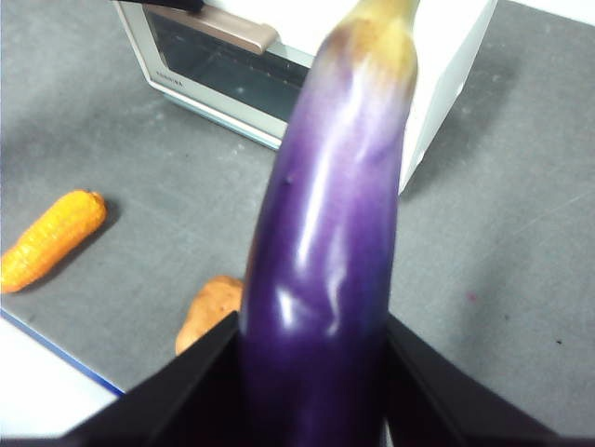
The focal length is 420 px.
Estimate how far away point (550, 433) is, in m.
0.066
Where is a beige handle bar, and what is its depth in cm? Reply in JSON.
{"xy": [232, 30], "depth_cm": 36.2}
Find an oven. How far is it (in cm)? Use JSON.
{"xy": [279, 56], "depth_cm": 39.9}
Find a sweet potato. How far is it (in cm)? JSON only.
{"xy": [209, 312], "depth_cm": 38.2}
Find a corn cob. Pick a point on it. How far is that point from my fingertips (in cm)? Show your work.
Where the fingertips would meet: pixel (308, 323), depth ≈ 12.3 cm
Corn cob: pixel (51, 237), depth ≈ 43.8 cm
Ahead = object depth - fingertip depth = 43.8 - 12.3 = 31.5 cm
Right of the fingertips ≈ -26.5 cm
Down from the fingertips ≈ -1.3 cm
Total distance = sqrt(ahead^2 + right^2 + down^2) = sqrt(31.5^2 + (-26.5)^2 + (-1.3)^2) = 41.2 cm
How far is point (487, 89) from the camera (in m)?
0.591
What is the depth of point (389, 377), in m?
0.097
